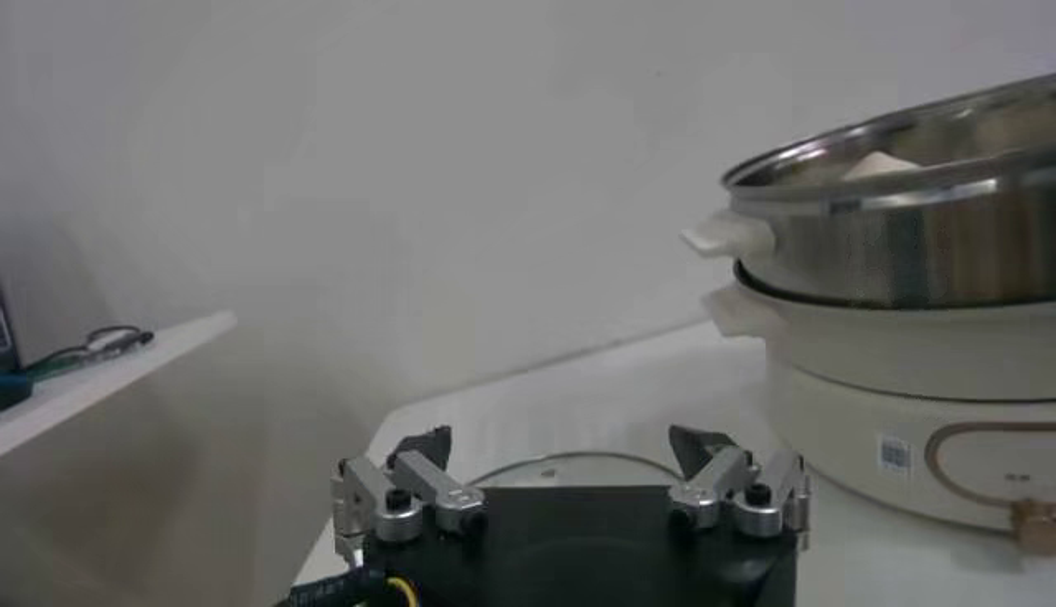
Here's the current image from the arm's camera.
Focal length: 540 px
What would the handle seen at (731, 235) measure tip to tip?
Answer:
About 6.5 cm
Report the depth value at the handle seen at (731, 235).
Answer:
About 35.9 cm
